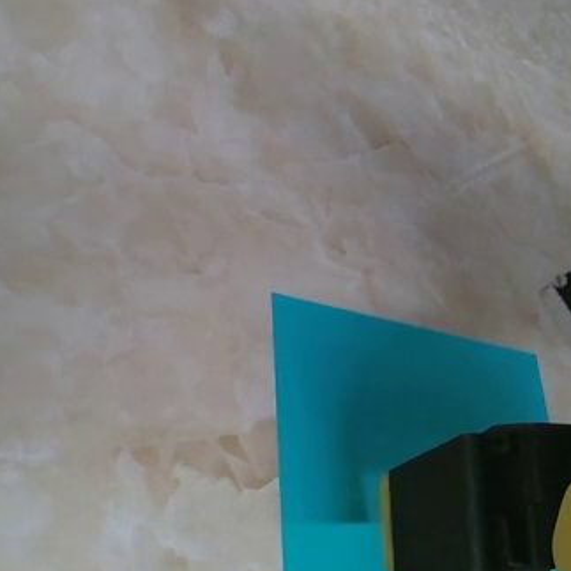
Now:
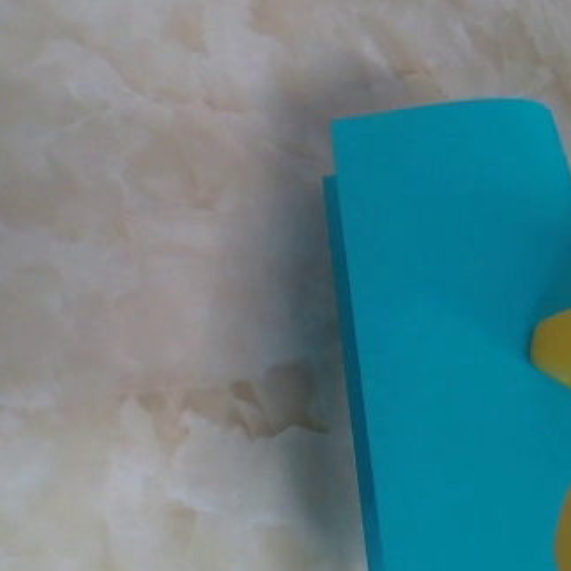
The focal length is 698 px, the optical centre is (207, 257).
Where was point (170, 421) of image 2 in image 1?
[162, 473]
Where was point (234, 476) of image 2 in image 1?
[223, 526]
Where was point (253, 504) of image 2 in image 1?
[242, 553]
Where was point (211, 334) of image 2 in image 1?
[200, 391]
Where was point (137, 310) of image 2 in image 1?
[130, 368]
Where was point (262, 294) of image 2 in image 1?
[248, 352]
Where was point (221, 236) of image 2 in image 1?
[209, 298]
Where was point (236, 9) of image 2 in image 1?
[221, 89]
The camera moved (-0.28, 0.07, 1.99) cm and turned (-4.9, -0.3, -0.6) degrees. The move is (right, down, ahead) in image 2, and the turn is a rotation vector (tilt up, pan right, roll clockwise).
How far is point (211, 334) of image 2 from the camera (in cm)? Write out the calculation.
In image 1: (200, 391)
Lens distortion: small
Corrected for the turn = (200, 391) rotated by (4.9, 0.3, 0.6) degrees = (203, 330)
Parallax in x = 203 - 211 = -8 px, too small to triangulate
Estimated depth ≈ 24.6 cm
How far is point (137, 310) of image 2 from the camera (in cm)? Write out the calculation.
In image 1: (130, 368)
Lens distortion: small
Corrected for the turn = (130, 368) rotated by (4.9, 0.3, 0.6) degrees = (134, 307)
Parallax in x = 134 - 137 = -3 px, too small to triangulate
Estimated depth ≈ 23.2 cm
